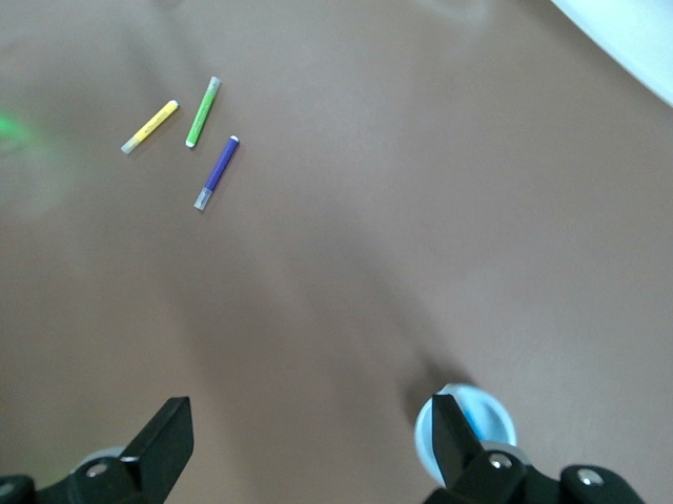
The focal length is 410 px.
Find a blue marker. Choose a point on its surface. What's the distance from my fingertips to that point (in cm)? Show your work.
Where the fingertips would meet: pixel (312, 401), depth ~ 16.4 cm
Blue marker: pixel (232, 144), depth ~ 66.0 cm
Ahead = object depth - fingertip depth = 66.0 - 16.4 = 49.6 cm
Right of the fingertips ~ -16.1 cm
Down from the fingertips ~ -23.8 cm
Distance = sqrt(ahead**2 + right**2 + down**2) = sqrt(49.6**2 + (-16.1)**2 + (-23.8)**2) = 57.3 cm
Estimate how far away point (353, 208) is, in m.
0.577
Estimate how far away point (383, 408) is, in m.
0.500
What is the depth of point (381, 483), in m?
0.480
